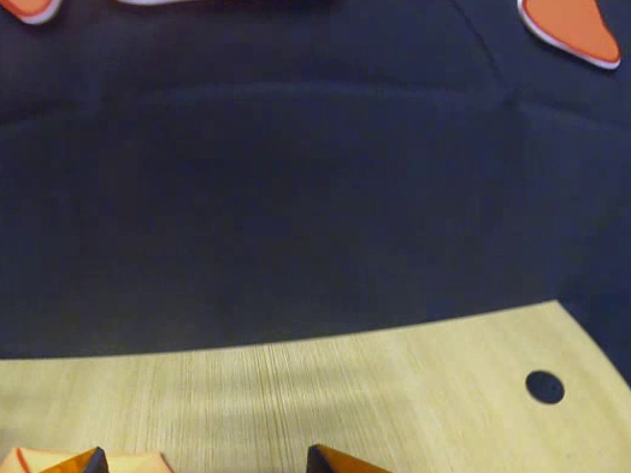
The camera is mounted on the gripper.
Prompt: What depth would a depth sensor at the camera report for the table @ (195, 392)? I need it in centimeters.
Response: about 33 centimeters

Prompt: What depth would a depth sensor at the camera report for the surface at (502, 341)? I need it in centimeters.
Response: about 42 centimeters

Prompt: What depth would a depth sensor at the camera report for the surface at (511, 297)? I need it in centimeters.
Response: about 45 centimeters

